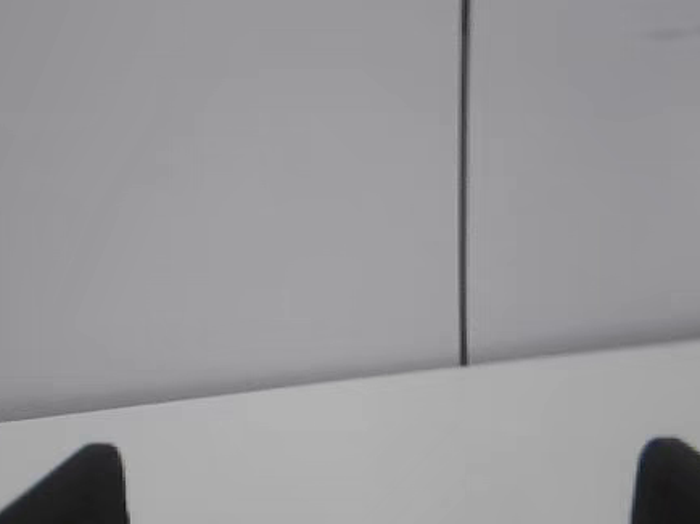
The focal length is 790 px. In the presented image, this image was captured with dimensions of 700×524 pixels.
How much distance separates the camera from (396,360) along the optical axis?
23.86 inches

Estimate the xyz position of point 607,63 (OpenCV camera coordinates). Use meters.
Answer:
(0.165, -0.128, 0.509)

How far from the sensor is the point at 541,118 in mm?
523

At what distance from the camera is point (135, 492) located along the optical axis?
1.617ft

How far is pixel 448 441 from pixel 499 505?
0.066 m

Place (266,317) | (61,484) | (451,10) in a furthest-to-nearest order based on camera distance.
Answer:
(266,317)
(451,10)
(61,484)

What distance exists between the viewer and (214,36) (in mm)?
474

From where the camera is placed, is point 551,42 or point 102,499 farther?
point 551,42

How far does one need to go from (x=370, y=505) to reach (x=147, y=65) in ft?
0.961

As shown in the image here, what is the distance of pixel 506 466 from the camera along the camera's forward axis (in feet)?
1.570

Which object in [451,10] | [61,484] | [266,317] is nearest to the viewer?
[61,484]

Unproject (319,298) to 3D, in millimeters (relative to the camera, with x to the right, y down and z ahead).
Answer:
(-22, 26, 569)

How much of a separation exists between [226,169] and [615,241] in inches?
11.14

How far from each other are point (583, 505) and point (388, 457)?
0.394 feet

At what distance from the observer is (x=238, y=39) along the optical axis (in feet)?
1.563

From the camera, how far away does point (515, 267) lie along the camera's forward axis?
0.576 metres

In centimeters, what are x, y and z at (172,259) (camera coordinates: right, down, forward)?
(-12.1, -0.2, 54.3)

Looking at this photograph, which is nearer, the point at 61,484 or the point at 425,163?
the point at 61,484

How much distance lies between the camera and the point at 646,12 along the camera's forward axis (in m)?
0.496

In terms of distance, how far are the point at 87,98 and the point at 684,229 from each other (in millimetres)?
418

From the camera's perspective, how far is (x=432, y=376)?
1.894 feet

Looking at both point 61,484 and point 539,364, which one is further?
point 539,364

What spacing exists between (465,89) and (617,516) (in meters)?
0.271
